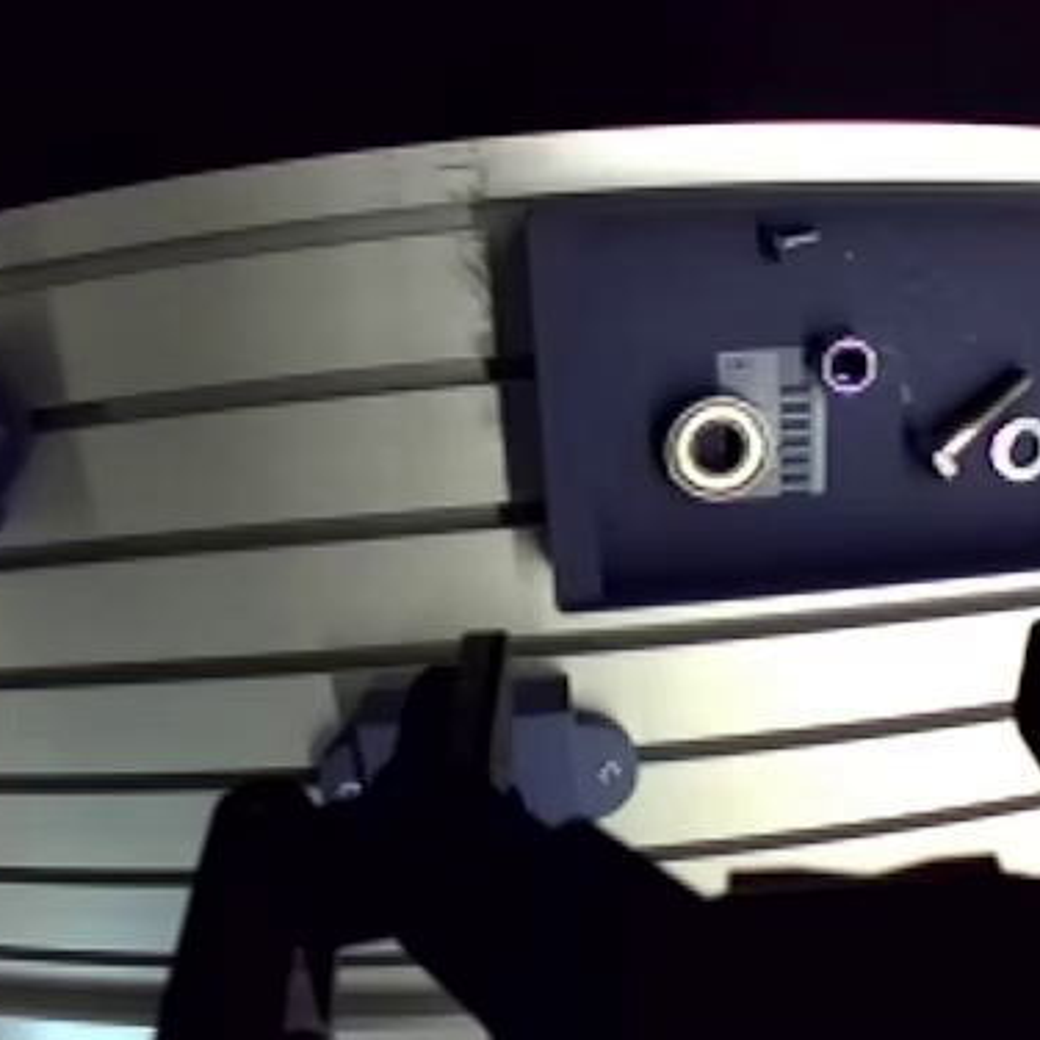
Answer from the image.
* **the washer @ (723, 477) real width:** 0.034 m.
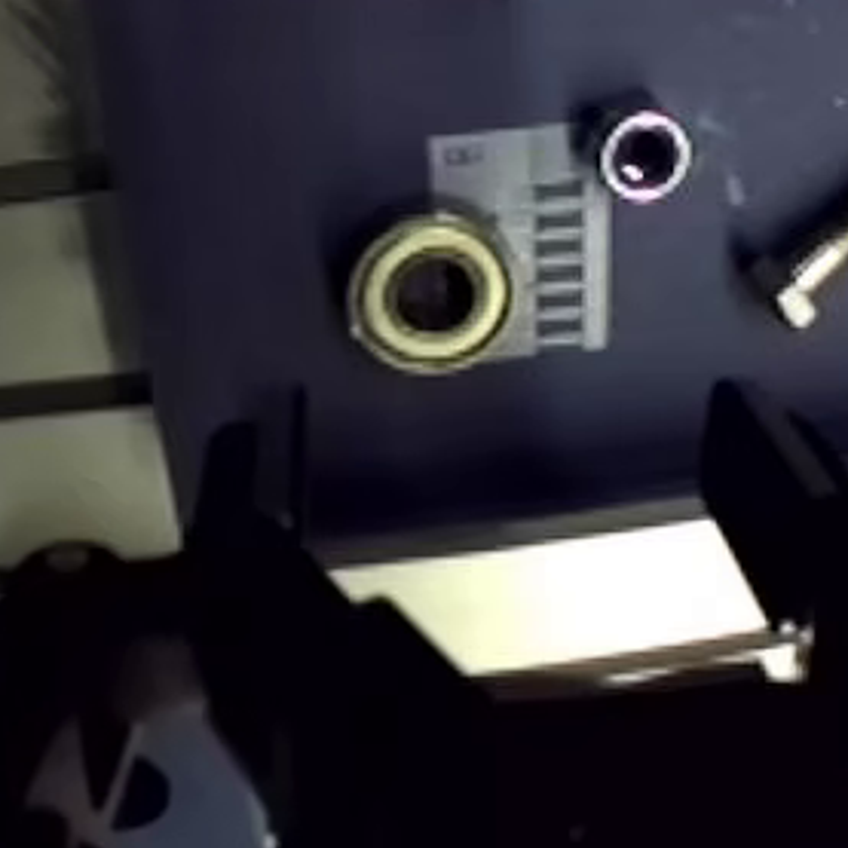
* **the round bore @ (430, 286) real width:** 0.031 m.
